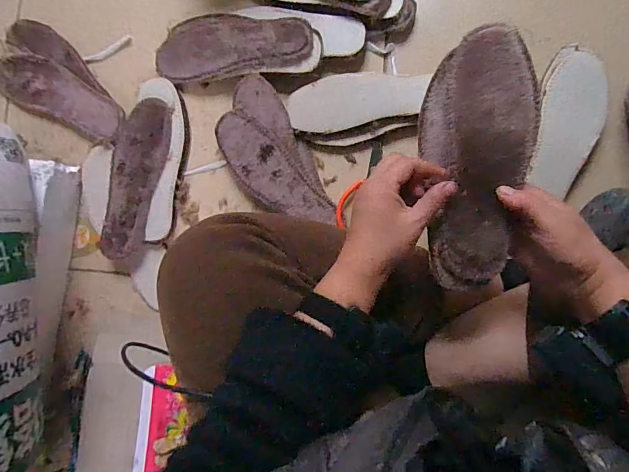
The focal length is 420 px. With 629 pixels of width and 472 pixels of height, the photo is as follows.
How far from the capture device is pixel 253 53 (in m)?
0.60

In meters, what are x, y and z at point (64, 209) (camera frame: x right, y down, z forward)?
(-0.379, -0.045, 0.666)

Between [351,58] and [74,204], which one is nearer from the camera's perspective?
[351,58]

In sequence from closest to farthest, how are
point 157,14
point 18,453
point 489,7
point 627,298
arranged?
point 627,298, point 18,453, point 489,7, point 157,14

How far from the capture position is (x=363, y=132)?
594mm

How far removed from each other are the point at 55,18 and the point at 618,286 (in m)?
0.88

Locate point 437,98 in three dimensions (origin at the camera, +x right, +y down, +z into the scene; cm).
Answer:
(12.6, -14.1, 40.3)

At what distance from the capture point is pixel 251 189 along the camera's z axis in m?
0.62

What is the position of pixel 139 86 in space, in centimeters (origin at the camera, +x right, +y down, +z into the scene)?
(-27.0, -23.6, 65.4)

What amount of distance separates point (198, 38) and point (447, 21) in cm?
37.8

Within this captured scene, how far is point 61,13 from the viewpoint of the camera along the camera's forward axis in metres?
0.70

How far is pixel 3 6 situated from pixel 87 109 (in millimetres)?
384

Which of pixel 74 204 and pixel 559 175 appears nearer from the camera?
pixel 559 175

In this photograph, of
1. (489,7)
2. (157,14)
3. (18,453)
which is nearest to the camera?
(18,453)

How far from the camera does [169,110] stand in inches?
25.35

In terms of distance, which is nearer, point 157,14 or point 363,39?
point 363,39

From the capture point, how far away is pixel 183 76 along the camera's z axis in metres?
0.63

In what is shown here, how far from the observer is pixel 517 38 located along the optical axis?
0.36 metres

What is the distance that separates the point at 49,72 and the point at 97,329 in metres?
0.42

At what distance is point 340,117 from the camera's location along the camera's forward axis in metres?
0.59

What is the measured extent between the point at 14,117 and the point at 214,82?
361mm

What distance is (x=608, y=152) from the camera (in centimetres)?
55.2

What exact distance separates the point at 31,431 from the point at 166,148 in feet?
1.29
